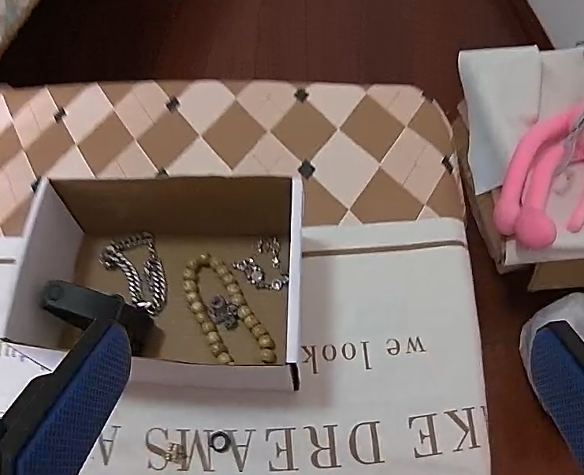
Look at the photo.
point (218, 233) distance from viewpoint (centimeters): 36
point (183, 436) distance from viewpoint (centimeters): 29
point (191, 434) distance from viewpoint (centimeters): 29
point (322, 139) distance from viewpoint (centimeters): 41
